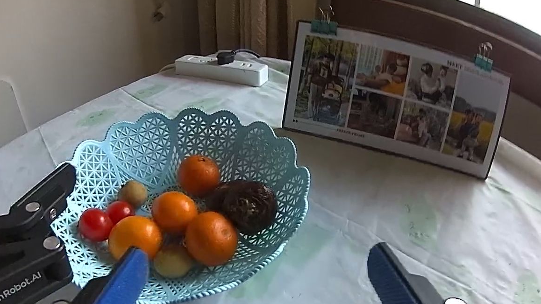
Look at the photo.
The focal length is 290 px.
Question: Suppose we store range-from-camera for the white power strip and the dark wrinkled fruit at (248, 205). Which gets the maximum of the two ranges, the white power strip or the dark wrinkled fruit at (248, 205)?
Answer: the white power strip

Question: If someone wrongly assumed the white power strip and the small orange fruit at (209, 234) were equally far from the camera, would they overestimate or underestimate how big the white power strip is compared with the small orange fruit at (209, 234)?
Answer: underestimate

Question: Which side should I shove the blue basket at (147, 150) from, right or left, so it slides out of the frame across the more distant side edge?
Answer: left

